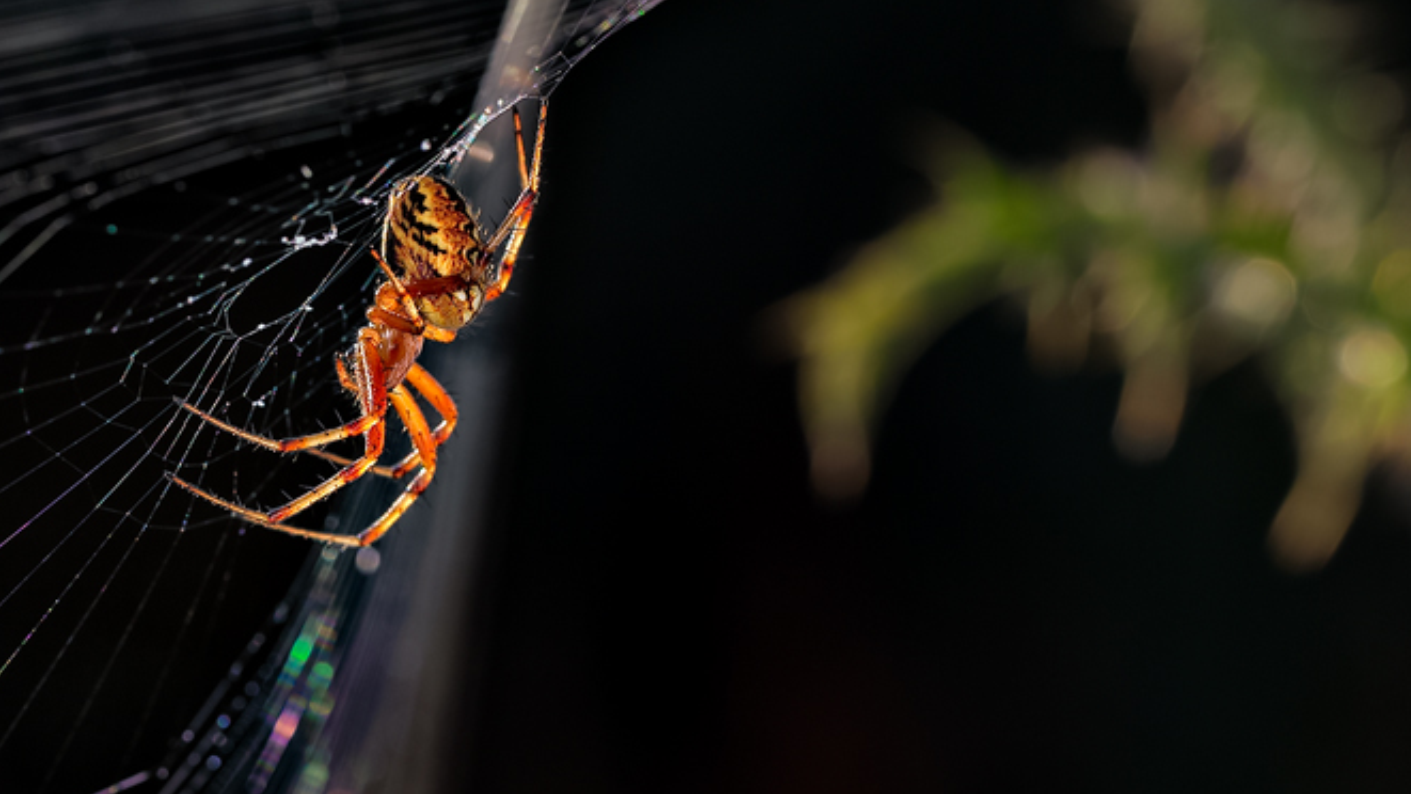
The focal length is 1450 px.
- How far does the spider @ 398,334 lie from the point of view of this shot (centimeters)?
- About 7 centimeters.
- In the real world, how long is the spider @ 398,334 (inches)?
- About 1 inch.
